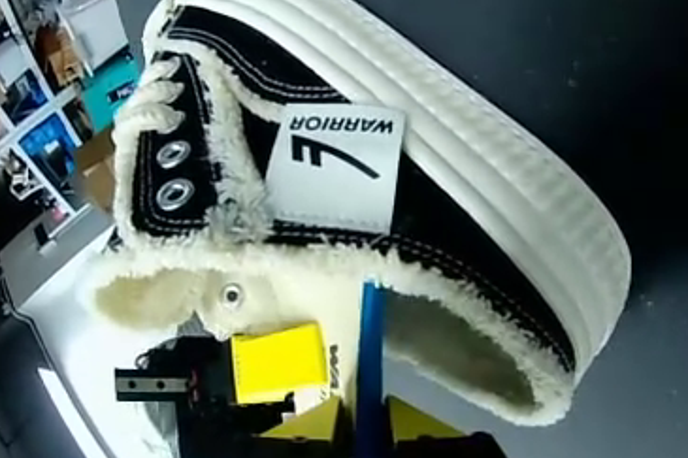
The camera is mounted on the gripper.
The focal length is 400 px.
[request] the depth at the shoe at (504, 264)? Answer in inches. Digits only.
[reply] 3.6
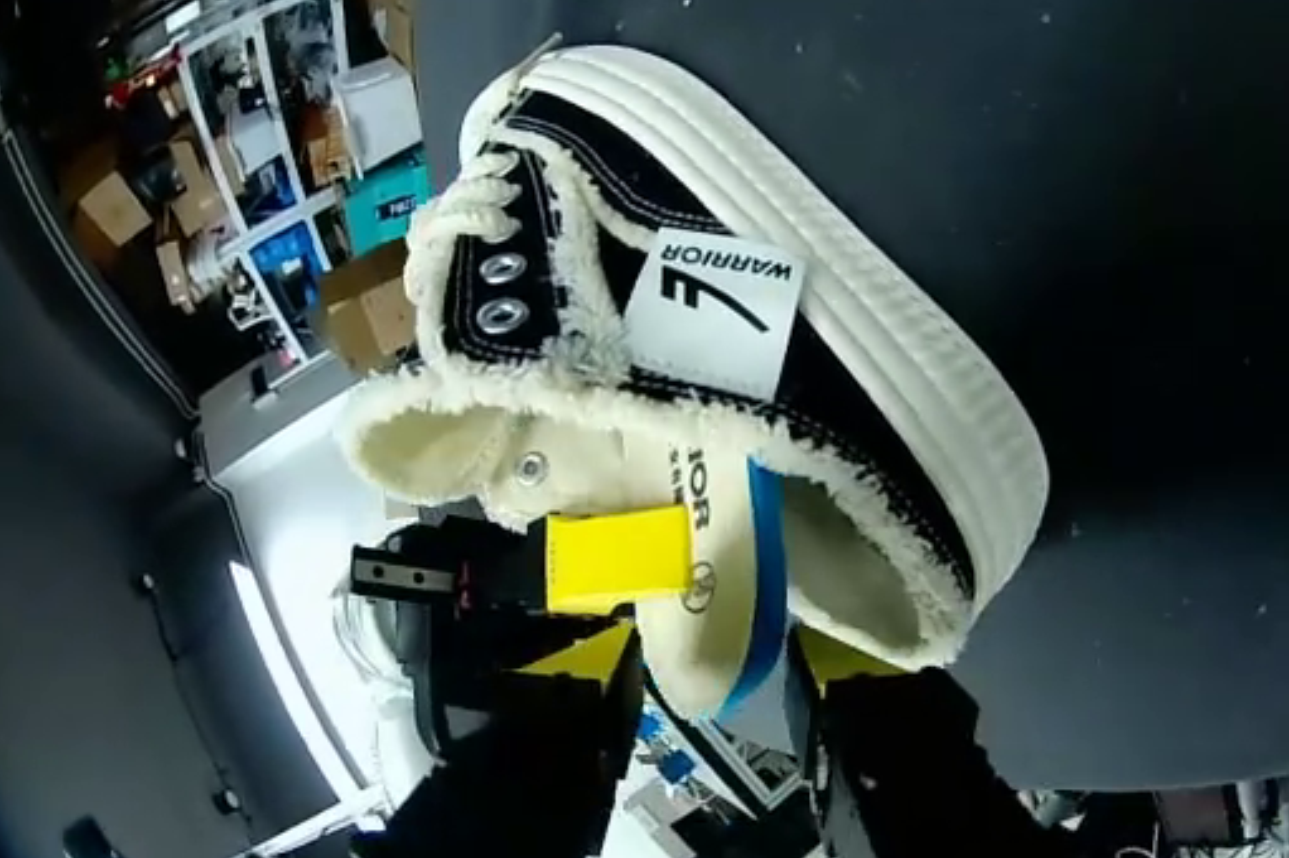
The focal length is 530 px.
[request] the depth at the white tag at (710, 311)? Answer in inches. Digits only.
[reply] 4.3
